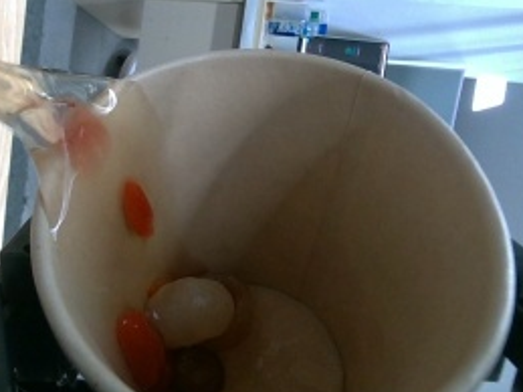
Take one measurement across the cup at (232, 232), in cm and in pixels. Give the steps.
Real span ~ 7.5 cm
Edge pixels: (33, 230), (507, 235)
Apparent span = sqrt((507 - 33)**2 + (235 - 230)**2) = 474 px
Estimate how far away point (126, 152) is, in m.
0.094
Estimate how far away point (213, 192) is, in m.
0.127
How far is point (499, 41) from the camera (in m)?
1.582
